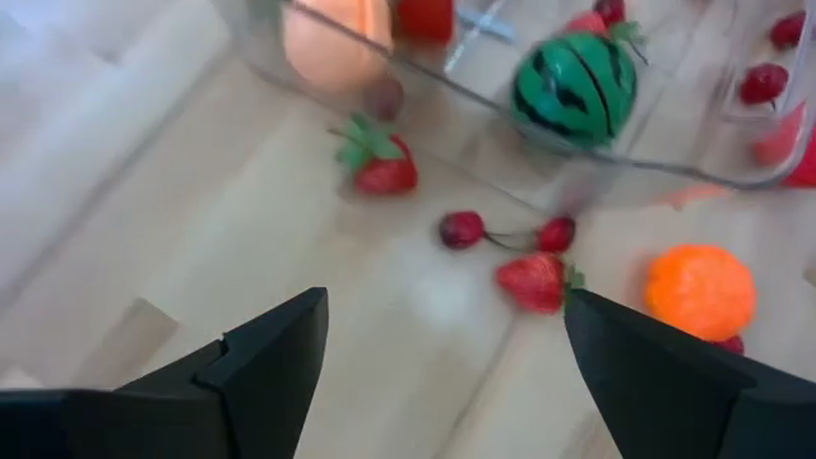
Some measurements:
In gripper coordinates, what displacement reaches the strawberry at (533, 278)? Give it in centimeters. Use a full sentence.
In the end effector's own frame, reaching the strawberry at (533, 278) takes a move of 5.0 centimeters to the right, 3.5 centimeters down and 8.9 centimeters forward.
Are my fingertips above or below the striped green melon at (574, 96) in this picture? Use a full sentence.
The fingertips appear below the striped green melon at (574, 96) in the picture.
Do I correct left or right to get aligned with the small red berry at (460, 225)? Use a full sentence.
To grasp the small red berry at (460, 225), the jaws have to slide right.
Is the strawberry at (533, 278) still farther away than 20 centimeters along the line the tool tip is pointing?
nope
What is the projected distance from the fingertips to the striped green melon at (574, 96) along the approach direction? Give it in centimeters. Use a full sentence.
Counting only the direction the gripper points, the striped green melon at (574, 96) is ahead of the jaw tips by 10.1 centimeters.
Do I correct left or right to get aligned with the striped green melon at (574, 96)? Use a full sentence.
In the photo, the striped green melon at (574, 96) is found to the right of the gripper.
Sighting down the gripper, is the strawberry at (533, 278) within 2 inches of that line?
nope
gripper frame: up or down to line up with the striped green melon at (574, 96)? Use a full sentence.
For pointing at the striped green melon at (574, 96), the required vertical shift in the gripper's own frame is up.
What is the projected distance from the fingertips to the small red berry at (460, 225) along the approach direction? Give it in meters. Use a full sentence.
For the fingertips to be even with the small red berry at (460, 225), the arm must advance 0.109 meters.
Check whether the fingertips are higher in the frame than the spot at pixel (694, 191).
Nope.
